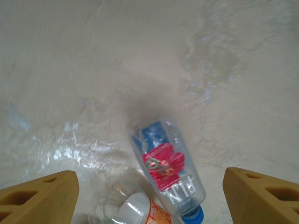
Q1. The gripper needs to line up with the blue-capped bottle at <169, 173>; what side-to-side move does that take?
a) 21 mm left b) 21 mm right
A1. b) 21 mm right

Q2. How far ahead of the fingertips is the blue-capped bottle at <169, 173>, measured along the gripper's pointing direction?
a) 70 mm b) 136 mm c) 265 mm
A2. a) 70 mm

